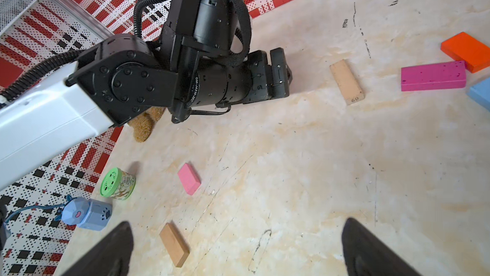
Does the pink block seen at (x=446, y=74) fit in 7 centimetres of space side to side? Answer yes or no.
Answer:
yes
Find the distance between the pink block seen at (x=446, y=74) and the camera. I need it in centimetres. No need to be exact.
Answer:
26 centimetres
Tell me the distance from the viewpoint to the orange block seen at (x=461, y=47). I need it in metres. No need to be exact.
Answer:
0.27 metres
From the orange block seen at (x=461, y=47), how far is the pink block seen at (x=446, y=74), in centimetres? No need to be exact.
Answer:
4 centimetres
